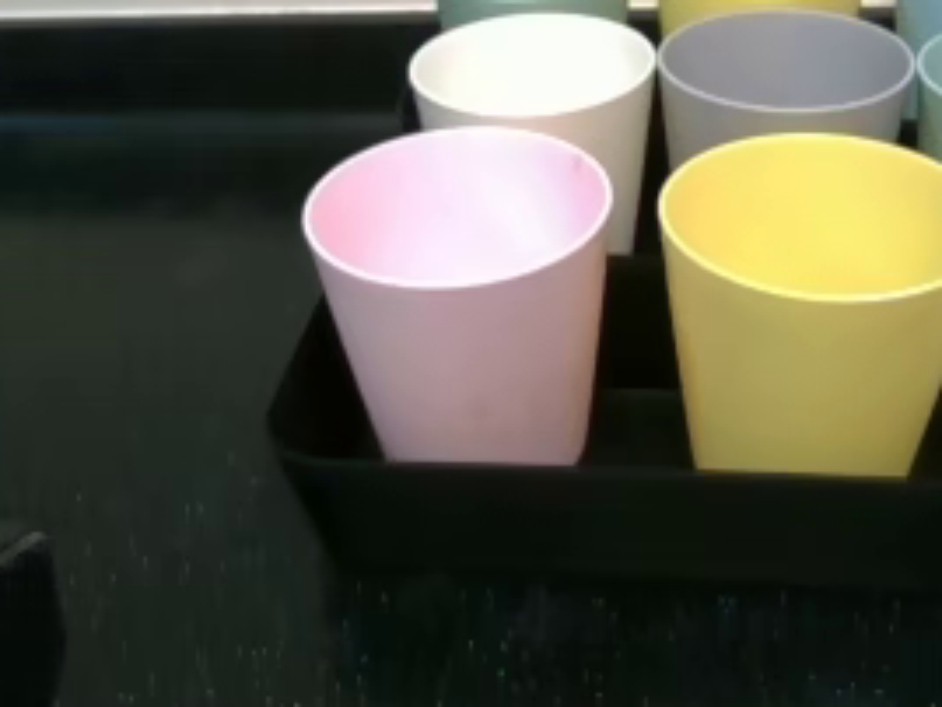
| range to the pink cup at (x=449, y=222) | 0.30 m |
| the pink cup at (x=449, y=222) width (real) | 0.06 m |
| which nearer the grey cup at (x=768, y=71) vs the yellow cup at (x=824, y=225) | the yellow cup |
